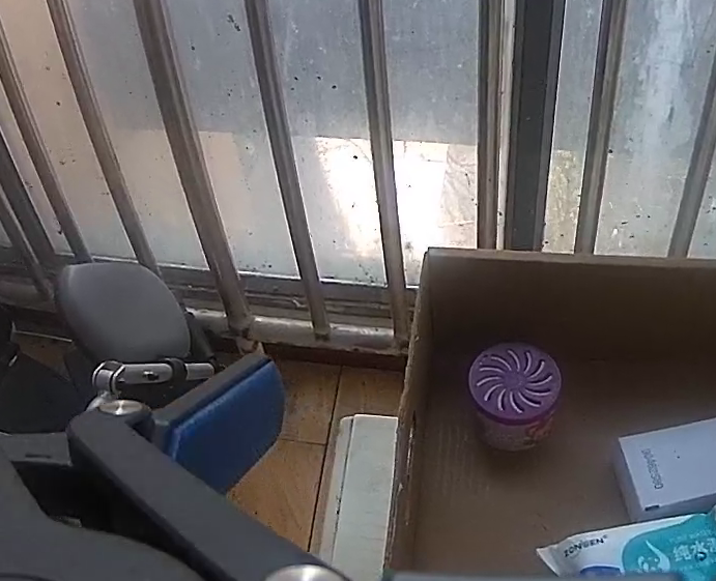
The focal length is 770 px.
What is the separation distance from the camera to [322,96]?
837 mm

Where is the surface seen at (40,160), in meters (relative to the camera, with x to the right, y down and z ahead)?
(-0.429, -0.156, 0.958)

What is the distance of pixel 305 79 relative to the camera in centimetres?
82.1

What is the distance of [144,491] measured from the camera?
86mm

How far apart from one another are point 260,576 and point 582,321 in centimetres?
50.3

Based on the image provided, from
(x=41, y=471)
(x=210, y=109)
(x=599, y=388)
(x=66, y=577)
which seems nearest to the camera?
(x=66, y=577)

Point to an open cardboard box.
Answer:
(660, 303)

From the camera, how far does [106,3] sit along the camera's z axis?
2.493ft

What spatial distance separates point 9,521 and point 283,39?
0.76 metres

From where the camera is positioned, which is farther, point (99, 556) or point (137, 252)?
point (137, 252)

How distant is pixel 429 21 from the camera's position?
729 mm

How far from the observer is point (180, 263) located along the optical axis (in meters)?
1.11

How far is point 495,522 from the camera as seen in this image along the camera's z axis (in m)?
0.50

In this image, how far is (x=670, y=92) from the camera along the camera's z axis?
2.309ft

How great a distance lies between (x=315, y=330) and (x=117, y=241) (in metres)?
0.32

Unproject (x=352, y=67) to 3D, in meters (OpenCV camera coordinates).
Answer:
(-0.010, -0.235, 0.798)

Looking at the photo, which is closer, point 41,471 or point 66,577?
point 66,577
